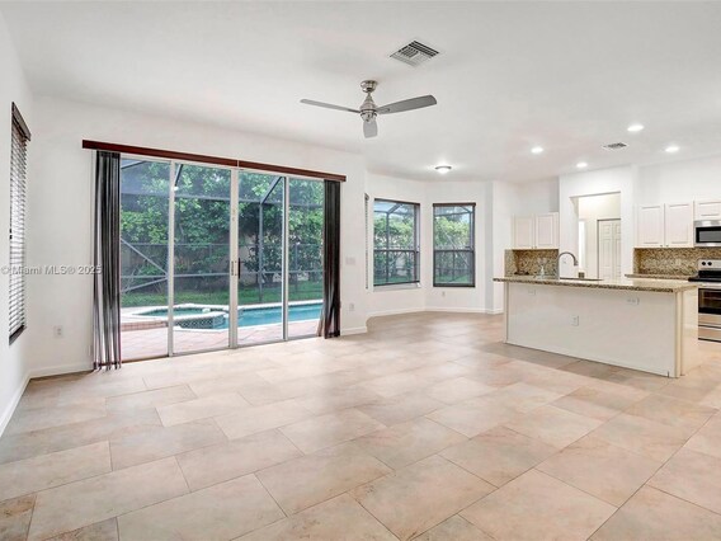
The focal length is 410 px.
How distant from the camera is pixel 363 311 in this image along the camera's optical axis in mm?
6643

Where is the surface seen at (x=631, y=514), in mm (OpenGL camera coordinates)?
(1310, -1184, -2017)

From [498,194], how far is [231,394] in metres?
7.17

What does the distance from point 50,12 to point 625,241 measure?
8.22m

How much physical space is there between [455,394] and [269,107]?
3511mm

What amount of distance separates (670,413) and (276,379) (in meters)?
3.42

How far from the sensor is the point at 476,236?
8987mm

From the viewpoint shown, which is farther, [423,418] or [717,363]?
[717,363]

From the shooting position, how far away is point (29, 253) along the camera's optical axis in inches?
159

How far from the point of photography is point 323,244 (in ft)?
20.1

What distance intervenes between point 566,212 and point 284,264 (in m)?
5.67

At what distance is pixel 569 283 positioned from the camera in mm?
4935

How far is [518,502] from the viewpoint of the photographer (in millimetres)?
2095

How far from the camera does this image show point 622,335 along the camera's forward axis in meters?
4.67

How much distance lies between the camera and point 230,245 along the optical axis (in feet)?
17.4

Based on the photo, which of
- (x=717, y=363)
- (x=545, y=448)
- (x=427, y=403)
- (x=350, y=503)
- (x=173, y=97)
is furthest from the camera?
(x=717, y=363)

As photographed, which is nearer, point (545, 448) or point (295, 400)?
point (545, 448)

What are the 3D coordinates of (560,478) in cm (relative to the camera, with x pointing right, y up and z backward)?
(113, -117, -234)

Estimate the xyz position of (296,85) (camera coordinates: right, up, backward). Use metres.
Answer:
(-0.62, 1.77, -3.87)

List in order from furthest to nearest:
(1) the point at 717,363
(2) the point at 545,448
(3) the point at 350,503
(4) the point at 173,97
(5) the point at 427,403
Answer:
(1) the point at 717,363 → (4) the point at 173,97 → (5) the point at 427,403 → (2) the point at 545,448 → (3) the point at 350,503

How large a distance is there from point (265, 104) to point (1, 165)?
7.86 ft

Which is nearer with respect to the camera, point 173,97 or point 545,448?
point 545,448

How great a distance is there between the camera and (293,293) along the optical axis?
5.96m
